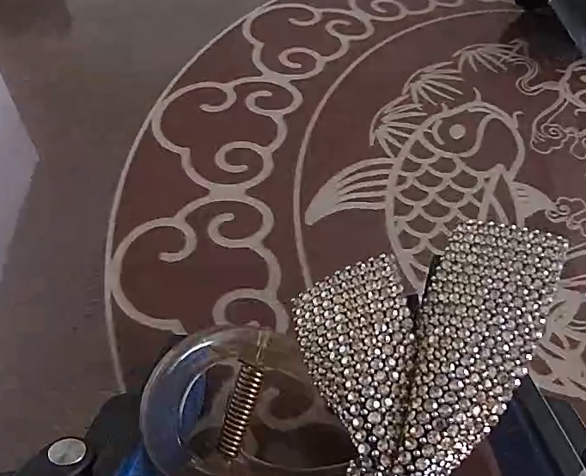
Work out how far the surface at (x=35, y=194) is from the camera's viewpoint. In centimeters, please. 16.0
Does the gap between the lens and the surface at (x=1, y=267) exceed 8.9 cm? Yes
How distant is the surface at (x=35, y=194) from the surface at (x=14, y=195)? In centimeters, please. 0.9
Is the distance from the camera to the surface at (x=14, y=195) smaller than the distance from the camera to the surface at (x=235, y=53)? Yes
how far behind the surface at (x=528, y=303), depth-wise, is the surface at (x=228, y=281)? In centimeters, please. 5.7
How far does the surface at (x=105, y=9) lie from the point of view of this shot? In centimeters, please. 21.7
